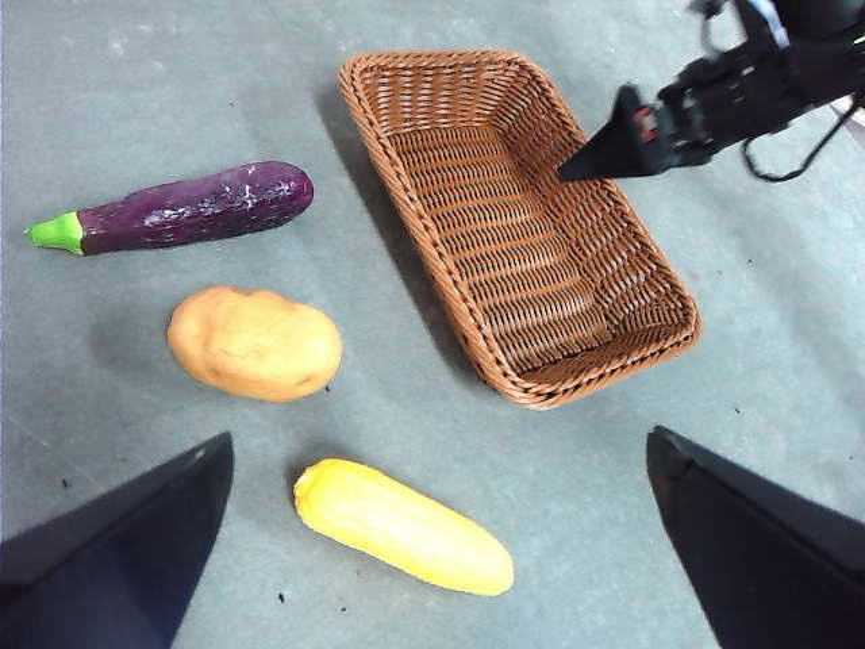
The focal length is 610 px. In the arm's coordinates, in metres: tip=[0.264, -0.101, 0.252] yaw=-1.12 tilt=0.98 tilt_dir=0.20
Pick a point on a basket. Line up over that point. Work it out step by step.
Basket: pixel (521, 223)
Where the gripper would land: (286, 615)
Gap right in the picture ≈ 0.153 m
Gap up in the picture ≈ 0.306 m
Picture right, in the arm's axes = (cos(yaw), sin(yaw)) = (cos(-1.12), sin(-1.12)) = (0.436, -0.900)
Picture up, in the arm's axes = (-sin(yaw), cos(yaw)) = (0.900, 0.436)
Move = gap right × picture right + gap up × picture up = 0.153 × (0.436, -0.900) + 0.306 × (0.900, 0.436) = (0.342, -0.004) m
Target = tip + move = (0.264, -0.101) + (0.342, -0.004) = (0.606, -0.105) m
Distance to move = √(0.342² + (-0.004)²) = 0.342 m
Lined up before the move (within 0.02 m)? 0.342 ≥ 0.02, so no
